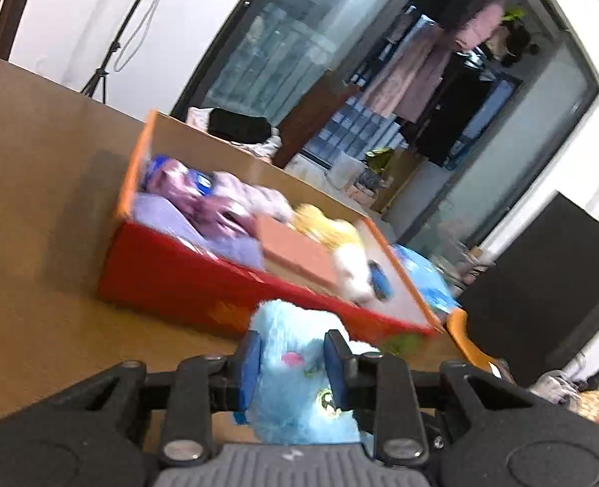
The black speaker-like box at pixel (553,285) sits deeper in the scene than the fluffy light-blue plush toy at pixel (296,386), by 40.1 centimetres.
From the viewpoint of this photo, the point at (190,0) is 136.1 centimetres away.
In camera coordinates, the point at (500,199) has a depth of 246.1 centimetres.
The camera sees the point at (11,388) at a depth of 14.5 centimetres.
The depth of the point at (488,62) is 288.2 centimetres.
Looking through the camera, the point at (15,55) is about 82.9 centimetres away.
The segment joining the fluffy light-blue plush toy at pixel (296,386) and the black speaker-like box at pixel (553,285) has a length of 59.3 centimetres.
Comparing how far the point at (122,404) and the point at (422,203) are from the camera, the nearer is the point at (122,404).
